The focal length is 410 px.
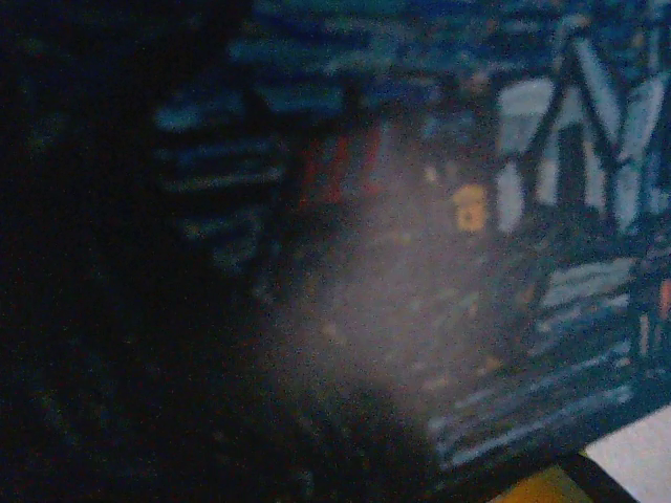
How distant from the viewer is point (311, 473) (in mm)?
39

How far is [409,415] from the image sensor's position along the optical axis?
4.0cm

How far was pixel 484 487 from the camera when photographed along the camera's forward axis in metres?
0.043

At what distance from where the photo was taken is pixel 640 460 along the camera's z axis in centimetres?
35.7

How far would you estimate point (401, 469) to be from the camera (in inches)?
1.59

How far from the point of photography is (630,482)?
1.206 ft

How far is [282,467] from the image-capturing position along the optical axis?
3.8 centimetres
